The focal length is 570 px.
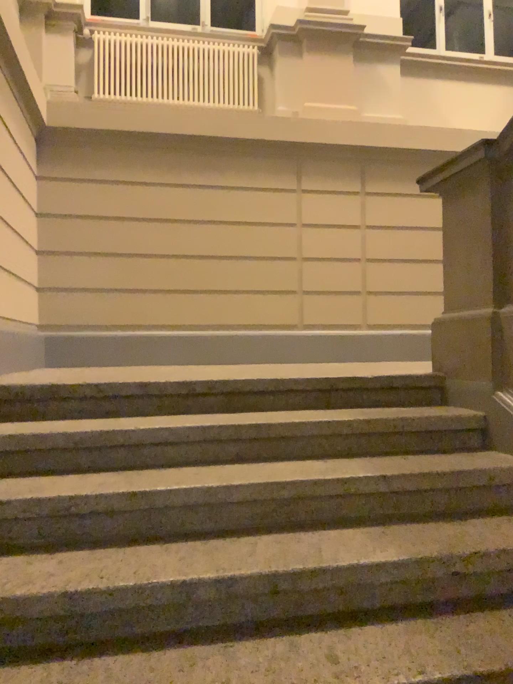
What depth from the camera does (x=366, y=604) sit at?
1596mm

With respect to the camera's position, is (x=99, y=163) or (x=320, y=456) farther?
(x=99, y=163)

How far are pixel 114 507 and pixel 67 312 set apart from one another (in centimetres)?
312

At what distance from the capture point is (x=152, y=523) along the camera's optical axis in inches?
71.4

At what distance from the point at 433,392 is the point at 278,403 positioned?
2.48ft

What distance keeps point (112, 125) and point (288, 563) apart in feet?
13.8

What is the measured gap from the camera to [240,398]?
8.11ft

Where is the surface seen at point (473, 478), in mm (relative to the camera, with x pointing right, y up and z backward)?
(779, -515, -2047)

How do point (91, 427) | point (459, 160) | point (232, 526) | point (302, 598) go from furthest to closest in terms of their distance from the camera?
1. point (459, 160)
2. point (91, 427)
3. point (232, 526)
4. point (302, 598)

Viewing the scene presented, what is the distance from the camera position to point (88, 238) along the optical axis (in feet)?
15.5

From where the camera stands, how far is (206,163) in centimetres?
499

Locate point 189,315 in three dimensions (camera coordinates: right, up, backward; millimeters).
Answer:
(-562, 165, -4895)

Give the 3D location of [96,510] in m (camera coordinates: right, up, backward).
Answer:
(-0.49, -0.55, -1.78)

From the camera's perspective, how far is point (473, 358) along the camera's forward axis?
2518 mm

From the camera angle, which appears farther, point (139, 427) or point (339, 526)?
point (139, 427)

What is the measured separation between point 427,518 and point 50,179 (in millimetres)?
4004

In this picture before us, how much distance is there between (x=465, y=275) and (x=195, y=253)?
9.18 feet

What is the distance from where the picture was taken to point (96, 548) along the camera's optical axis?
68.9 inches

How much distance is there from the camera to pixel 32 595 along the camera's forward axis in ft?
4.64

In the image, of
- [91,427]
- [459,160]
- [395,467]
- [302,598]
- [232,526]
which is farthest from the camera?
[459,160]

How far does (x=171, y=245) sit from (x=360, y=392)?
2.74 meters

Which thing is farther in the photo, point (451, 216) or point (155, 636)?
point (451, 216)

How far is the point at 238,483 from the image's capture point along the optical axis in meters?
1.88
